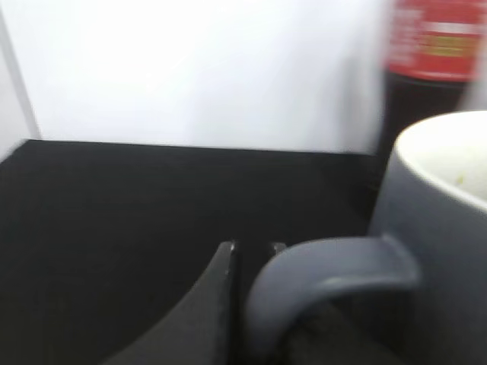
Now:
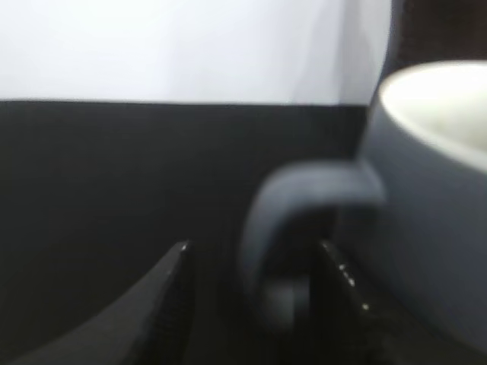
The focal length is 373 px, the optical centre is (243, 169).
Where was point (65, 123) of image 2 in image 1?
[116, 170]
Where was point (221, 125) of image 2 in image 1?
[240, 174]
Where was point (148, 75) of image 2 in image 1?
[181, 128]
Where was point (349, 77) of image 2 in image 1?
[346, 134]
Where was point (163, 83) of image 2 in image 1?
[193, 134]
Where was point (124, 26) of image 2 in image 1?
[163, 91]
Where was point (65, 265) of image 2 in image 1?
[132, 296]
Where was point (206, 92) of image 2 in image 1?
[227, 142]
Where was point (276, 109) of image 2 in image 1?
[285, 160]
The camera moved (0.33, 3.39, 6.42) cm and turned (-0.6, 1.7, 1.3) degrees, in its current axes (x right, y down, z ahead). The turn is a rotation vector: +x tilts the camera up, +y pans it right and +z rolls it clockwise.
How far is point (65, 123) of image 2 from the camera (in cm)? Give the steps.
In image 1: (116, 170)
Lens distortion: small
With the camera's turn undone = (116, 170) rotated by (0.6, -1.7, -1.3) degrees = (104, 169)
Disparity in y = 169 - 123 = 46 px
Pixels from centre = 169 - 169 = 0 px
Depth = (focal length * move down - pixels from centre * move ahead) / disparity = (373 * 3.39 - 0 * 6.42) / 46 = (1264.47 - 0) / 46 = 1264.47 / 46 = 27.5 cm
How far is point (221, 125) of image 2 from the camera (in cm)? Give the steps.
In image 1: (240, 174)
Lens distortion: small
With the camera's turn undone = (240, 174) rotated by (0.6, -1.7, -1.3) degrees = (229, 170)
Disparity in y = 170 - 125 = 45 px
Pixels from centre = 170 - 169 = 1 px
Depth = (focal length * move down - pixels from centre * move ahead) / disparity = (373 * 3.39 - 1 * 6.42) / 45 = (1264.47 - 6.42) / 45 = 1258.05 / 45 = 28.0 cm
